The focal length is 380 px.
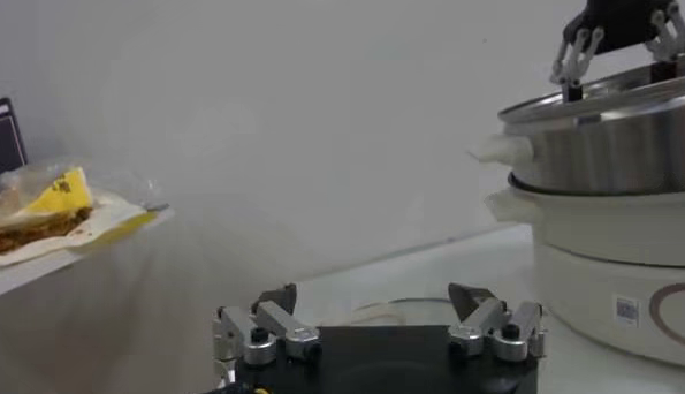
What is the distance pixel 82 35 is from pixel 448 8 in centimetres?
62.6

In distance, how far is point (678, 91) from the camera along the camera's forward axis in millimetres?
227

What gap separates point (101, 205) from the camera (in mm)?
547

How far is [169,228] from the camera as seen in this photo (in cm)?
73.3

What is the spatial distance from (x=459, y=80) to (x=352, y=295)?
39.9 centimetres

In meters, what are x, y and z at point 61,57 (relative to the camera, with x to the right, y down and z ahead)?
(-0.491, -0.244, 0.673)

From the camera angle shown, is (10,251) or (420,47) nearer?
(10,251)

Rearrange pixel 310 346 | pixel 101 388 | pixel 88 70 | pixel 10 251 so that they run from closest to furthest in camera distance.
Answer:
pixel 310 346 < pixel 10 251 < pixel 88 70 < pixel 101 388

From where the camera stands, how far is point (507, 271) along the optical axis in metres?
0.520

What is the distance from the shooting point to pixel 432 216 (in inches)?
27.06

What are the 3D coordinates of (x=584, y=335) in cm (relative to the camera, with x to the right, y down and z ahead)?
(23.1, 13.2, 34.9)

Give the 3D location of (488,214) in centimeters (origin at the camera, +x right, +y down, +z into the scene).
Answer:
(26.6, 3.2, 67.8)

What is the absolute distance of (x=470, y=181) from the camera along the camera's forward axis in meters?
0.669

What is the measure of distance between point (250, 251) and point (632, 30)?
647 millimetres

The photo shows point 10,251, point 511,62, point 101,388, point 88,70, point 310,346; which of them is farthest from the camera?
point 101,388

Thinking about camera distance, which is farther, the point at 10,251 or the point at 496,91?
the point at 496,91

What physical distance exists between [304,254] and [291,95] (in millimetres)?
291

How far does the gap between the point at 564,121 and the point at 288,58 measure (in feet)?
1.587

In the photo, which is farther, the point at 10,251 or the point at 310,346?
the point at 10,251

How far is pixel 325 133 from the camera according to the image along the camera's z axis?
0.671m

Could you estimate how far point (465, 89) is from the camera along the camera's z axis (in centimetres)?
63.8

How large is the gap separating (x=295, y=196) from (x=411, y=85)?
0.931 ft

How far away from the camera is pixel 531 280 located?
0.475m
